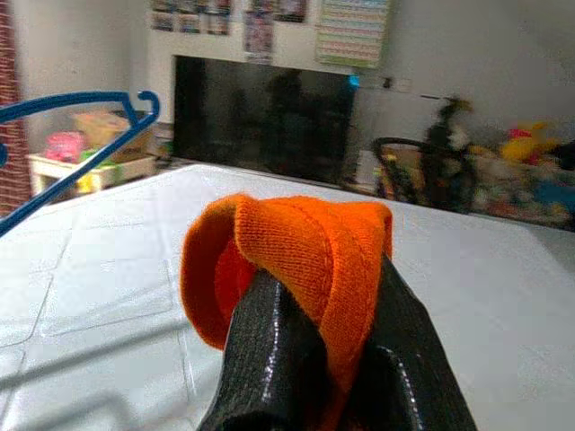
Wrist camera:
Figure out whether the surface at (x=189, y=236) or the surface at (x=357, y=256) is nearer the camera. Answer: surface at (x=357, y=256)
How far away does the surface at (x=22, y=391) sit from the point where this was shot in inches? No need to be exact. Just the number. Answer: 10
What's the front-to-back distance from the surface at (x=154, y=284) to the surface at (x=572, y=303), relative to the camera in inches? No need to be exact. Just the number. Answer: 4
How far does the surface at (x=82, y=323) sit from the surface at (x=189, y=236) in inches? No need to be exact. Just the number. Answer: 12
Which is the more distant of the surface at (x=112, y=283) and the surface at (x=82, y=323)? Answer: surface at (x=112, y=283)
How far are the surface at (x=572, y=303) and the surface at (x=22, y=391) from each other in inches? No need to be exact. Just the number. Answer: 24
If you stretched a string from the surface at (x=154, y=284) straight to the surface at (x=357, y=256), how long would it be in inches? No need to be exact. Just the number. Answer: 15
